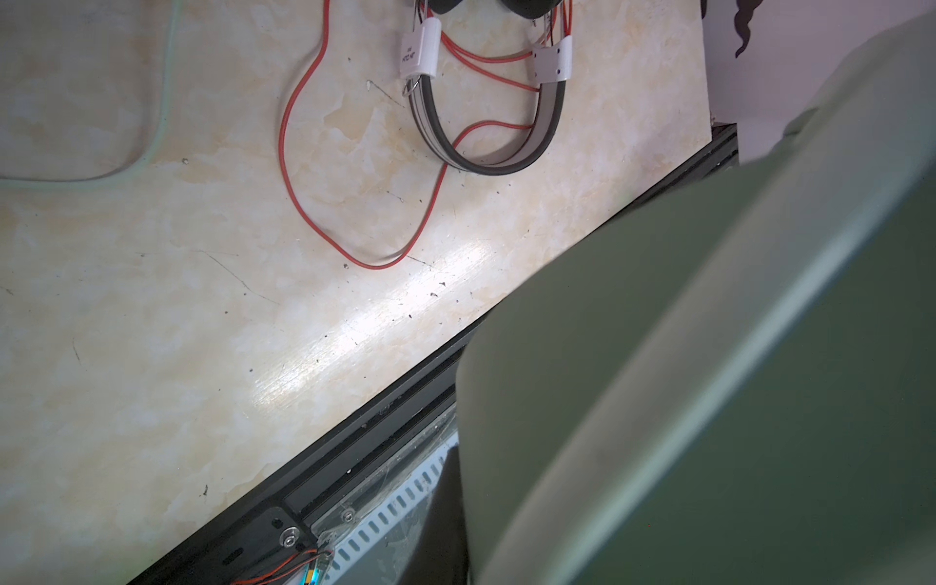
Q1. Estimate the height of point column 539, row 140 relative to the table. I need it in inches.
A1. Its height is 1.1 inches.

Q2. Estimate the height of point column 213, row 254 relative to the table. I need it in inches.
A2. Its height is 0.0 inches.

